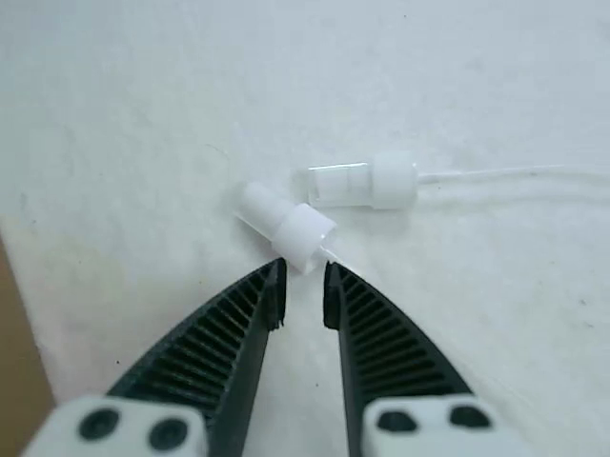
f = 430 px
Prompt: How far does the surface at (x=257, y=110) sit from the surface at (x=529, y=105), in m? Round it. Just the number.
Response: 0.12

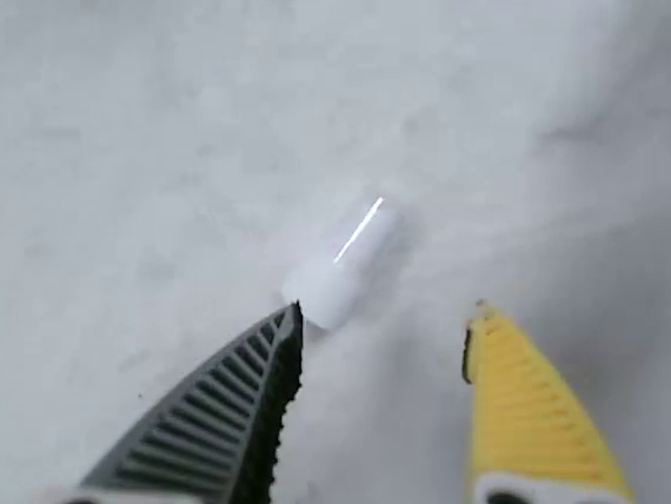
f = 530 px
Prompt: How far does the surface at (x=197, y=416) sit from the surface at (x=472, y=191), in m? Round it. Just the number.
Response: 0.11

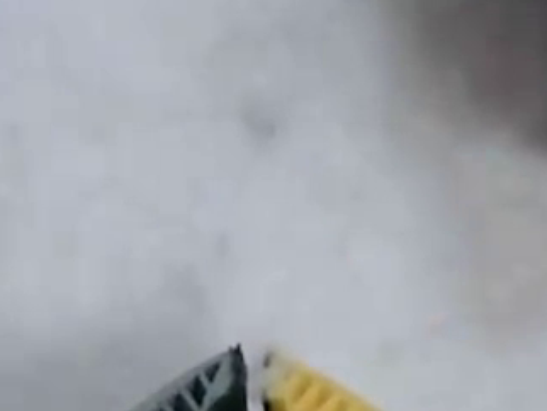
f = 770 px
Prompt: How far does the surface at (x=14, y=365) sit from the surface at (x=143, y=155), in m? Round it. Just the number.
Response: 0.05

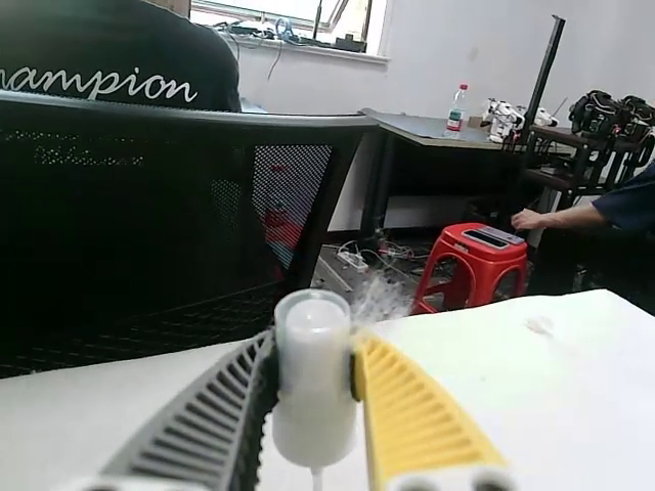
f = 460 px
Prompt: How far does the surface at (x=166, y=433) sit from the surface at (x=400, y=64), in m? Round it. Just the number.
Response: 2.20

